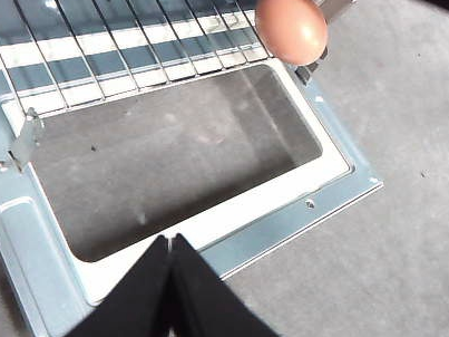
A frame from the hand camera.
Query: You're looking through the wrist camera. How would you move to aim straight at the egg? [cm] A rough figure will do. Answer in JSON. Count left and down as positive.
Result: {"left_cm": -7, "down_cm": -2}
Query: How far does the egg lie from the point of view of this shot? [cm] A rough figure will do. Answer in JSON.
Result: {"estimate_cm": 32}
